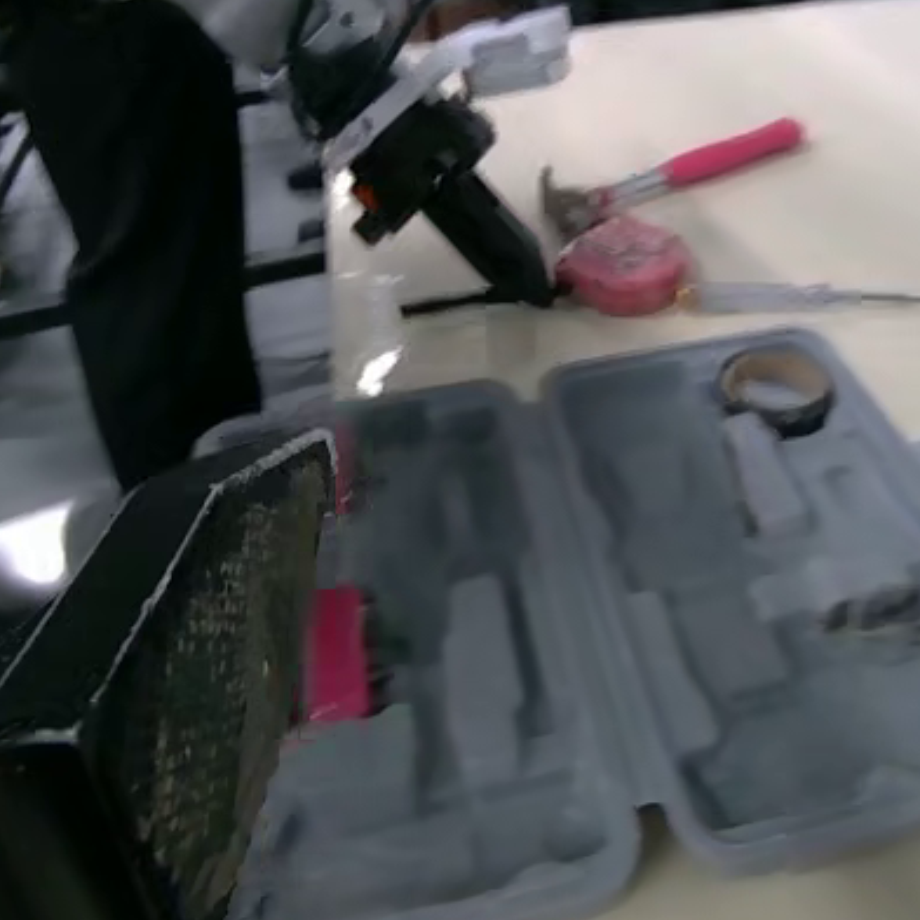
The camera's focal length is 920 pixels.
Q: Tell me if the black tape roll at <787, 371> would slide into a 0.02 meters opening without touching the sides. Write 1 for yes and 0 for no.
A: 0
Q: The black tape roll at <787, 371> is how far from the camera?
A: 0.353 meters from the camera.
